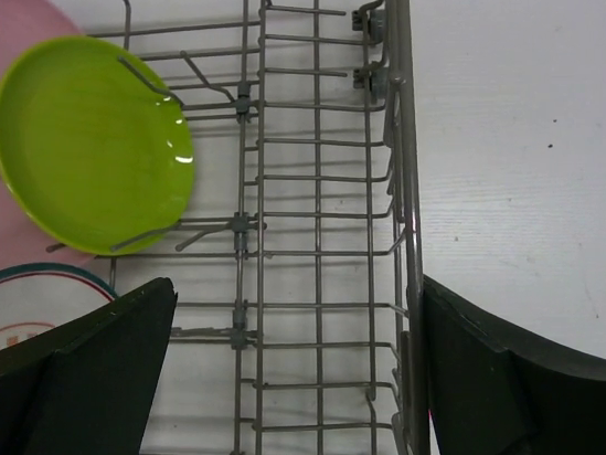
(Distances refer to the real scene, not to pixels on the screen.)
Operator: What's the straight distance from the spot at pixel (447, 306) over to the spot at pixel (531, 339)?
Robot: 0.9 inches.
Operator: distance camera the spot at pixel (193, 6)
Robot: 16.0 inches.
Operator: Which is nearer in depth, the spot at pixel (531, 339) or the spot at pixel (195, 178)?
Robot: The spot at pixel (531, 339).
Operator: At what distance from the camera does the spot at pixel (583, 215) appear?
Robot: 13.7 inches.
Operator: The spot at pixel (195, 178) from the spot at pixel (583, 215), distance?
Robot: 12.8 inches.
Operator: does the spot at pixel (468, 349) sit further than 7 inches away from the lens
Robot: Nope.
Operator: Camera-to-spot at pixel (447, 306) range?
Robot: 4.3 inches.
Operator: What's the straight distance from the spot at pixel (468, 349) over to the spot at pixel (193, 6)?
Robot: 16.4 inches.
